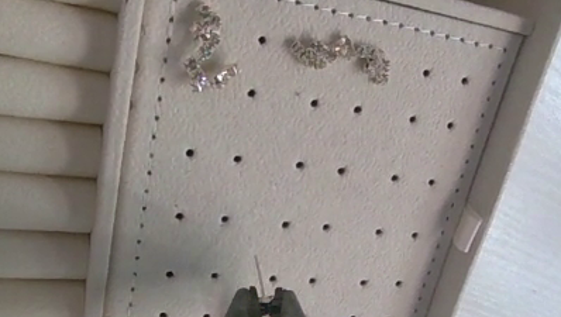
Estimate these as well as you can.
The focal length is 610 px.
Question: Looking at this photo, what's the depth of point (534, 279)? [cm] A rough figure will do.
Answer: About 31cm.

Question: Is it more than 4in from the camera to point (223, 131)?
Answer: Yep.

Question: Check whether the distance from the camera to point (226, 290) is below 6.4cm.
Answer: Nope.

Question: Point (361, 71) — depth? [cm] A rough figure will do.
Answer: About 15cm.

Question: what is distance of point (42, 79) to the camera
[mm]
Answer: About 134mm.

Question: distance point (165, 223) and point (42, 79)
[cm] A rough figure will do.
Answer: About 4cm.

